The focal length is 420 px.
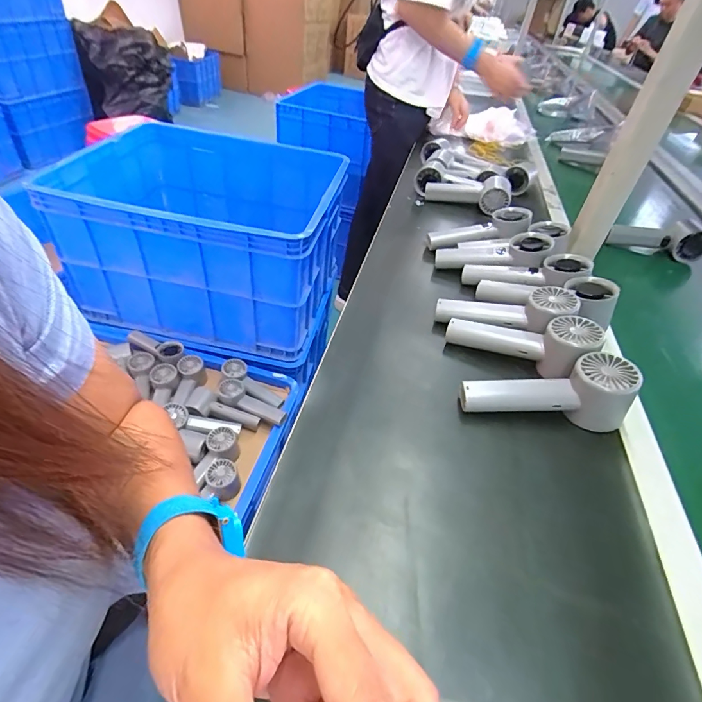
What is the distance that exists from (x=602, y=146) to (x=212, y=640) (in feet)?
4.800

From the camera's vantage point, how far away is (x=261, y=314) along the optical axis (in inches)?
37.23

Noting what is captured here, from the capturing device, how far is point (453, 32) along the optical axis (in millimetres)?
952

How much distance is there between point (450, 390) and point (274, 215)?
98.1 cm

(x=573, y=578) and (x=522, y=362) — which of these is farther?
(x=522, y=362)

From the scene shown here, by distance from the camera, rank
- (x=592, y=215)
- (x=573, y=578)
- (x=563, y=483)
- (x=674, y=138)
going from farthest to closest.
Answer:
(x=674, y=138), (x=592, y=215), (x=563, y=483), (x=573, y=578)

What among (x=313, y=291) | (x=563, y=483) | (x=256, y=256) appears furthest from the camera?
(x=313, y=291)

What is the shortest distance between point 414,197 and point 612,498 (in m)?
0.659

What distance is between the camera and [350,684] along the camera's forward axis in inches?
4.96

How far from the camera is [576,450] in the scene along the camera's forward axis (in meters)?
0.394

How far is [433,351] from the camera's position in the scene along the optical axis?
49.9 centimetres

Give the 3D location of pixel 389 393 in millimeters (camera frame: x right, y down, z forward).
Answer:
(40, 44, 434)

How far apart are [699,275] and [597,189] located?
0.317 meters

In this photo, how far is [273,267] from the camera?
0.843 m

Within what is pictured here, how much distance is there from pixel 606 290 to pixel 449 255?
212 mm

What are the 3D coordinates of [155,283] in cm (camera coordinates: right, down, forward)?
(-44.0, -15.1, 93.6)

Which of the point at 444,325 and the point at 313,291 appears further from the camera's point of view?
the point at 313,291

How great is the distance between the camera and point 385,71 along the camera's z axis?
1.077m

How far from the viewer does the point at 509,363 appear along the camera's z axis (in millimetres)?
475

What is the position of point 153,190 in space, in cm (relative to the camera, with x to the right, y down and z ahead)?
(-60.6, -49.2, 127.7)

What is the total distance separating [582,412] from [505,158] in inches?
36.53

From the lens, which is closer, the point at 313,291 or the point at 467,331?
the point at 467,331

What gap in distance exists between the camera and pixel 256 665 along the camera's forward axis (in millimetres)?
144
